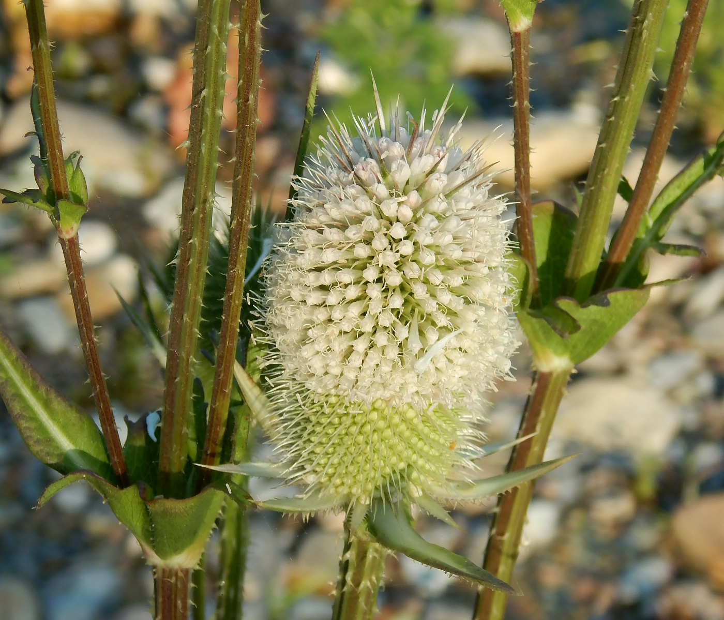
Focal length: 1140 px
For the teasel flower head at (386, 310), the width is 4 centimetres.
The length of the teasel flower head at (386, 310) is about 6 centimetres.
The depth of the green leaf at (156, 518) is 19 centimetres.
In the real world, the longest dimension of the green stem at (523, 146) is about 4 centimetres.
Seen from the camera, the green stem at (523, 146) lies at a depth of 19 centimetres.
